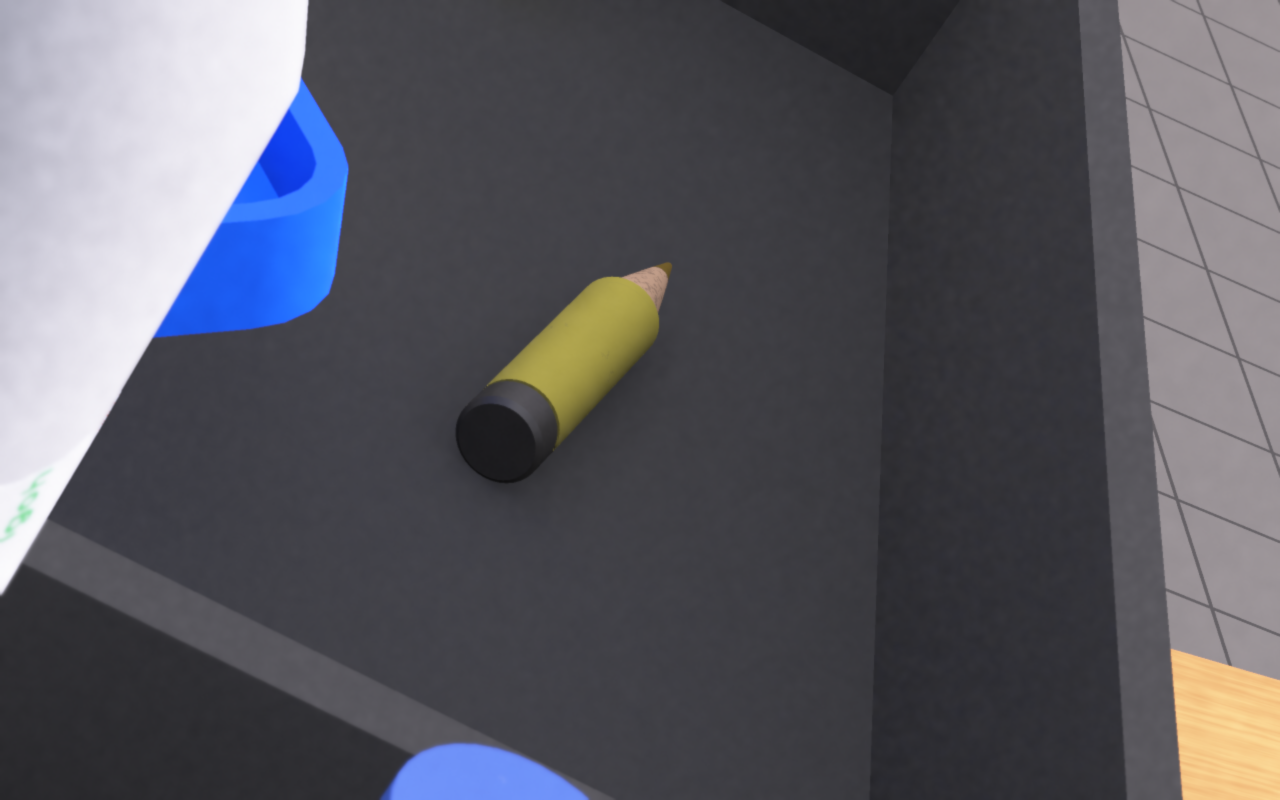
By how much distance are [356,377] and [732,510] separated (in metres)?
0.08

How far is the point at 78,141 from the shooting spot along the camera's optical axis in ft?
0.92

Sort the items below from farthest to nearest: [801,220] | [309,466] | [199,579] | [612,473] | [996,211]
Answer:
1. [801,220]
2. [996,211]
3. [612,473]
4. [309,466]
5. [199,579]

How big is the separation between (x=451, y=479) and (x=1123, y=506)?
0.382ft

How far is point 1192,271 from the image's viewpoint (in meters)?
0.84

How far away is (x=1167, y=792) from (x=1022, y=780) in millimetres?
37

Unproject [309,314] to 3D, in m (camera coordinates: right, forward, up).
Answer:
(-0.058, 0.632, 0.015)

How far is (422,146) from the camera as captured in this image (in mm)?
695

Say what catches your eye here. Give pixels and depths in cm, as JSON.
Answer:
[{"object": "marker", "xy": [561, 375], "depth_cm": 62.8}]

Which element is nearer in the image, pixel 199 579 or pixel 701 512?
pixel 199 579

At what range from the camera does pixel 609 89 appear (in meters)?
0.75

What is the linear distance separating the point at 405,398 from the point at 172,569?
0.262 ft

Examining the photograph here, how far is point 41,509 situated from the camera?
0.32 metres

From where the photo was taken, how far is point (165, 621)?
43.0cm

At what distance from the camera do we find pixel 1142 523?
1.883 feet

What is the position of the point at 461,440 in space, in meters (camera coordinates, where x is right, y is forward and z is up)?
(-0.030, 0.619, -0.007)

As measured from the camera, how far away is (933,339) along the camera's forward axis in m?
0.70

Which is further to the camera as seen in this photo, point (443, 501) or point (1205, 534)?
point (1205, 534)
